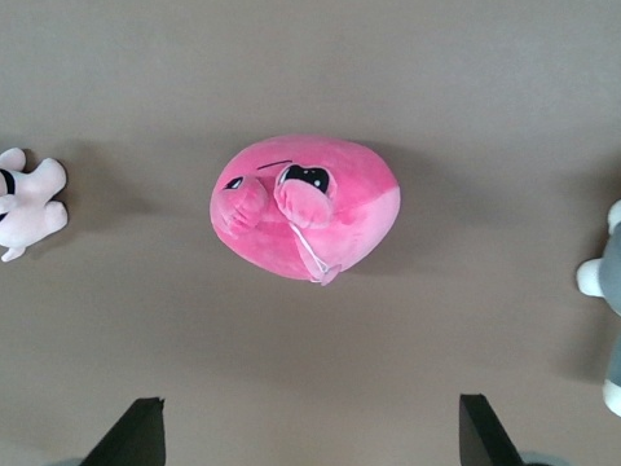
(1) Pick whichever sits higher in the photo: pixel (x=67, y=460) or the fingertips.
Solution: The fingertips
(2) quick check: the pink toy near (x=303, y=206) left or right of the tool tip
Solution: Left
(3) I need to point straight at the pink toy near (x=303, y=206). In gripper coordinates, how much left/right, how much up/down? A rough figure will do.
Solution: 0.02 m left, then 0.05 m up
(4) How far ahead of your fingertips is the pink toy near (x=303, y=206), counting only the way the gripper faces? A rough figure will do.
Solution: 0.24 m
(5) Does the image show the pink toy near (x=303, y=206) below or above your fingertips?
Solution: Above
